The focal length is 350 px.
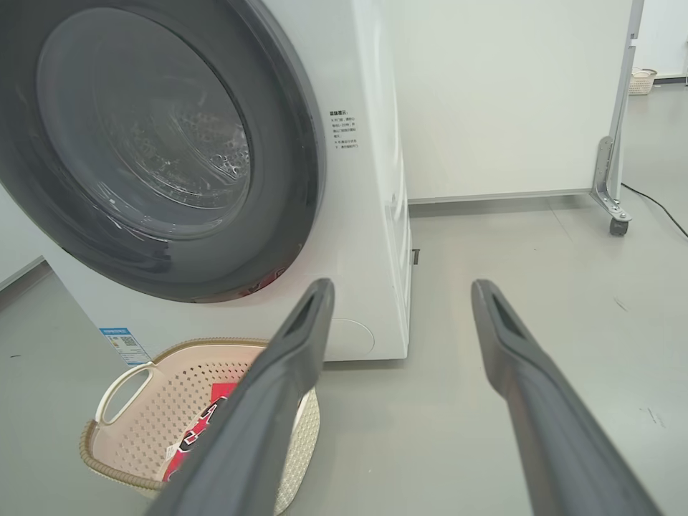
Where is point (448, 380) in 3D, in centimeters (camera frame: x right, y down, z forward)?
(18.8, 22.1, 60.4)

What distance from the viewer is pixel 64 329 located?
98.9cm

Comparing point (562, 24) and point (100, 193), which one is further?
point (562, 24)

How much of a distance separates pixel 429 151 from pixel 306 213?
68.9 cm

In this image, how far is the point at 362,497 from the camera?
1.532 feet

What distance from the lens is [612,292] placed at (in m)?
0.711

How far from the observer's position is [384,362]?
26.49 inches

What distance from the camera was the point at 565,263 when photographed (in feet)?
2.716

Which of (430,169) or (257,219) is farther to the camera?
(430,169)

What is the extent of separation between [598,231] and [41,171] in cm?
120.2

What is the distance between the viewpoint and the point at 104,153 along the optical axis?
559 mm

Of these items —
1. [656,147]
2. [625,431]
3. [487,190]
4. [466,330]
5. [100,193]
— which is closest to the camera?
[625,431]

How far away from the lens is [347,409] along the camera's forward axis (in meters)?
0.598

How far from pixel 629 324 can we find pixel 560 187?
50.7cm

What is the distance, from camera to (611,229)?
884mm

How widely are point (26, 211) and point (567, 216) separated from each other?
122.6cm

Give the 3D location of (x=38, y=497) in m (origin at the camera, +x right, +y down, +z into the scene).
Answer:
(-0.493, 0.385, 0.572)

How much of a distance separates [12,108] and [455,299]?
2.612 ft

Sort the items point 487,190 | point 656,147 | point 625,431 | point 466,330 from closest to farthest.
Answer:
point 625,431, point 466,330, point 487,190, point 656,147

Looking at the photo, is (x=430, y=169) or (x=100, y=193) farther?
(x=430, y=169)

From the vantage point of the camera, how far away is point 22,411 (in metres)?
0.751

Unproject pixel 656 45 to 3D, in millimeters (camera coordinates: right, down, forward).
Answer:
(2148, -1487, 2207)

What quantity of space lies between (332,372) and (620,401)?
501 mm
